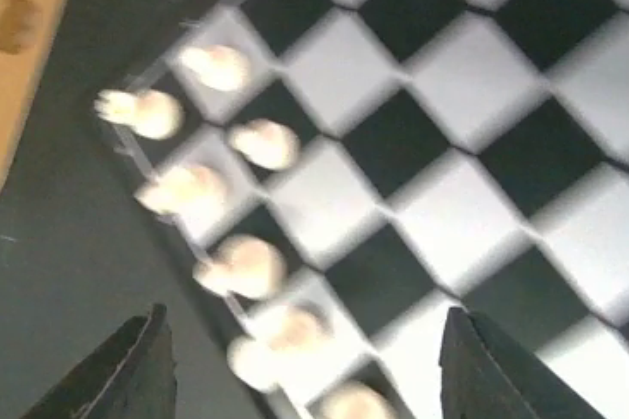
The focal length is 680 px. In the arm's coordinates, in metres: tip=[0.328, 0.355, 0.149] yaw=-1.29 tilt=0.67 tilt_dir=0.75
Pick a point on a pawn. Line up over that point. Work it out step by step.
Pawn: pixel (267, 143)
Where the gripper would land: (438, 271)
Offset right in the picture ≈ -0.056 m
Offset up in the picture ≈ 0.042 m
Picture right, in the arm's axes = (cos(yaw), sin(yaw)) = (cos(-1.29), sin(-1.29)) = (0.277, -0.961)
Picture up, in the arm's axes = (-sin(yaw), cos(yaw)) = (0.961, 0.277)
Move = offset right × picture right + offset up × picture up = -0.056 × (0.277, -0.961) + 0.042 × (0.961, 0.277) = (0.025, 0.065) m
Goal = tip + move = (0.328, 0.355) + (0.025, 0.065) = (0.353, 0.420) m
Length of the move = √(0.025² + 0.065²) = 0.070 m
Already lined up (within 0.02 m)? 0.070 ≥ 0.02, so no
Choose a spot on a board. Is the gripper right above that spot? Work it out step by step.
Board: pixel (545, 48)
Where the gripper would land: (438, 271)
Offset right in the picture ≈ 0.034 m
Offset up in the picture ≈ 0.068 m
Picture right, in the arm's axes = (cos(yaw), sin(yaw)) = (cos(-1.29), sin(-1.29)) = (0.277, -0.961)
Picture up, in the arm's axes = (-sin(yaw), cos(yaw)) = (0.961, 0.277)
Move = offset right × picture right + offset up × picture up = 0.034 × (0.277, -0.961) + 0.068 × (0.961, 0.277) = (0.075, -0.014) m
Goal = tip + move = (0.328, 0.355) + (0.075, -0.014) = (0.403, 0.341) m
Length of the move = √(0.075² + (-0.014)²) = 0.076 m
Lined up (within 0.02 m)? 0.076 ≥ 0.02, so no
